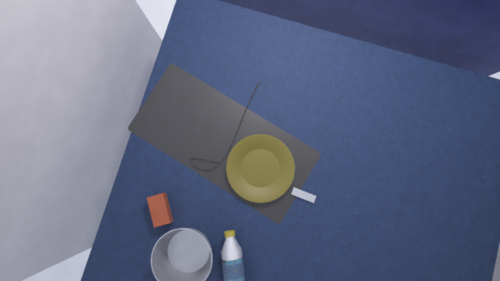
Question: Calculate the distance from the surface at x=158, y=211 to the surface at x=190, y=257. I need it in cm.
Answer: 16.7

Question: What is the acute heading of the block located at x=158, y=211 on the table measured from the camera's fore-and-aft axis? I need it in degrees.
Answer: 17

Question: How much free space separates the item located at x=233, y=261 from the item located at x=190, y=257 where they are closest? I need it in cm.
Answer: 2.6

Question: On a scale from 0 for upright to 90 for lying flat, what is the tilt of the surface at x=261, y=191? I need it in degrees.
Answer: 70

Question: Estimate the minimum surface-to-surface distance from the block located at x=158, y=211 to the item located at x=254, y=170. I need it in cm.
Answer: 18.9

